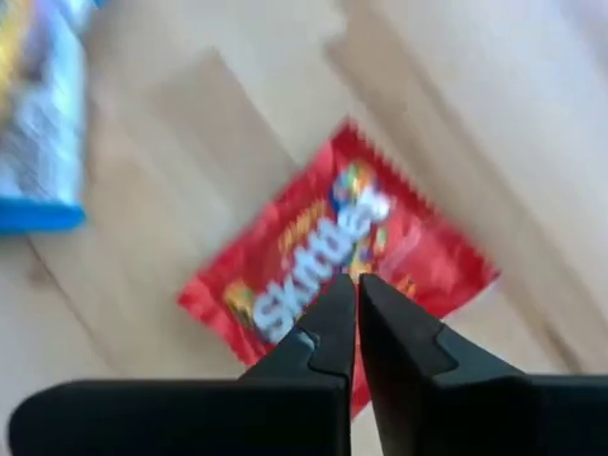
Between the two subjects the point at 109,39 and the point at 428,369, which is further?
the point at 109,39

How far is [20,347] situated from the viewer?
0.141 meters

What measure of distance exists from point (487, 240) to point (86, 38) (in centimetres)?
15.3

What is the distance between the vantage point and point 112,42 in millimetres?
141

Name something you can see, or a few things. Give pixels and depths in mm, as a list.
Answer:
- blue-and-white wrapper (31, 152): 121 mm
- red packet (340, 260): 131 mm

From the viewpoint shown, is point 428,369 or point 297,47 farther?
point 297,47

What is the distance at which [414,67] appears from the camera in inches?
5.54

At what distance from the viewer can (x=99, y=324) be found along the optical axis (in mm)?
141

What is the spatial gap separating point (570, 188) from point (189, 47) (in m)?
0.141

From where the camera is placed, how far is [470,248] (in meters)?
0.135

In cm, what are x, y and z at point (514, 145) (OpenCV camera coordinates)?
(7.4, -2.9, 14.1)

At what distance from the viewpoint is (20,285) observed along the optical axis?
14.1cm

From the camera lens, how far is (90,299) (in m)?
0.141

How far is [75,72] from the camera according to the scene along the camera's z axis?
0.410 feet

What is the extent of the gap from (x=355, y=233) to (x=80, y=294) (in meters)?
0.094

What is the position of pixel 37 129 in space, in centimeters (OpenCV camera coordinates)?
(-7.5, -2.8, 11.9)

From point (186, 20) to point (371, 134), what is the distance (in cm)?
7.4

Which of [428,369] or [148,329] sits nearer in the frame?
[428,369]
